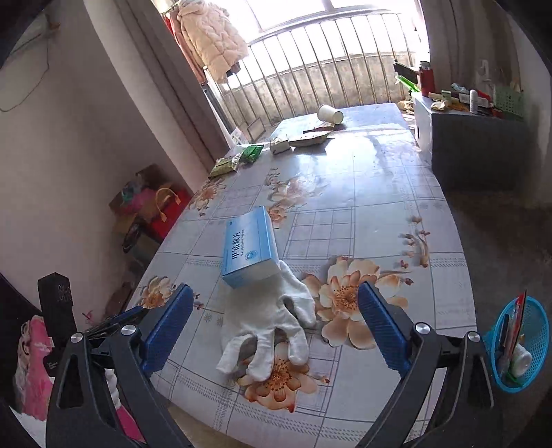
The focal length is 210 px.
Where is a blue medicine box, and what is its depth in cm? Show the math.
Position in the image: (249, 247)
Opposite edges: (223, 252), (275, 241)
Size in the image = sqrt((275 - 223)^2 + (252 - 241)^2) = 53 px
True size ≈ 7.5 cm
Distance from the camera = focal length * true size / size in the image = 210 * 7.5 / 53 = 29.7 cm
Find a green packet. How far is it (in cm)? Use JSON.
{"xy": [253, 152], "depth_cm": 57.8}
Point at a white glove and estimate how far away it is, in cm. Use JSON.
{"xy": [273, 327], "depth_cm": 23.3}
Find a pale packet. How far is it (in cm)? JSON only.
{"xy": [225, 166], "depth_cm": 58.4}
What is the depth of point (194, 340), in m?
0.255
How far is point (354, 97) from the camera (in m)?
1.730
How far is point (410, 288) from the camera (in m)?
0.195
